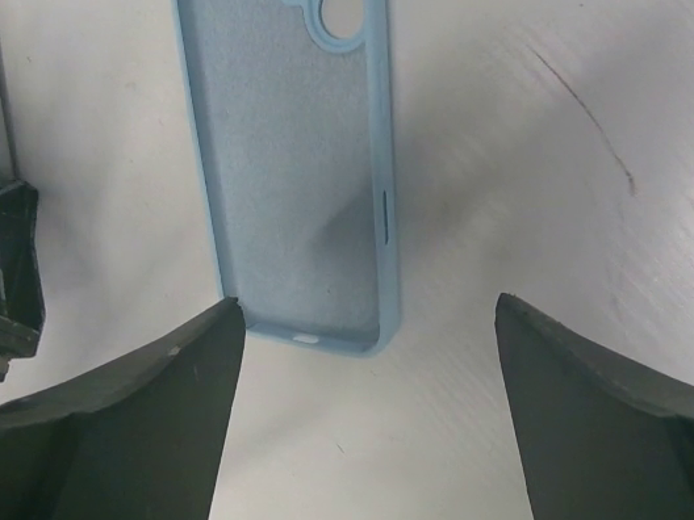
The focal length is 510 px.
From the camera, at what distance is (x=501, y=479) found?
190 mm

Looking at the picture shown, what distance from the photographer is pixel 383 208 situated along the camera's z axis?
16.3cm

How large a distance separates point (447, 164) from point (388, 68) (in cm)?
3.3

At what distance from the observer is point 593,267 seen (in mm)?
146

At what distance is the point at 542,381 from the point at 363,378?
0.10 m

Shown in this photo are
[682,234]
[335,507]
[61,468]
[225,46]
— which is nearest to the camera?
[61,468]

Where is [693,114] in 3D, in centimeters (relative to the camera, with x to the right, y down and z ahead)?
(8.6, -3.6, 12.1)

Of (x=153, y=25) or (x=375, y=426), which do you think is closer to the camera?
(x=153, y=25)

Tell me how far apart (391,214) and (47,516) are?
12.0 cm

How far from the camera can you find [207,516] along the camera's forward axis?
11.9 centimetres

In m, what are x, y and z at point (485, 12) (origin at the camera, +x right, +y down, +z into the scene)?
(0.037, -0.067, 0.133)

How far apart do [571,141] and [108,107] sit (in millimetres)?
181

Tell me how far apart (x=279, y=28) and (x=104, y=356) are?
0.21m

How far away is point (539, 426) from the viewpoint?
10.9cm

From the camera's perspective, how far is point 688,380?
0.476ft

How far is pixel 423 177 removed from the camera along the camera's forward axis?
0.16 metres

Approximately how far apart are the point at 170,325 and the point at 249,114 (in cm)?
11.8

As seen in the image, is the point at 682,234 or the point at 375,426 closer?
the point at 682,234

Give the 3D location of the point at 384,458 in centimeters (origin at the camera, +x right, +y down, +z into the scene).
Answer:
(1.6, 8.3, 21.4)

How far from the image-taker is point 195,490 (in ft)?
0.36

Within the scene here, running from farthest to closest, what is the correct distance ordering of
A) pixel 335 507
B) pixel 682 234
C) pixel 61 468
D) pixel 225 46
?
pixel 335 507 > pixel 225 46 > pixel 682 234 > pixel 61 468

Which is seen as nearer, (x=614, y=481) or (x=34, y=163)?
(x=614, y=481)

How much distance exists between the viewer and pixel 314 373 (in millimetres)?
215
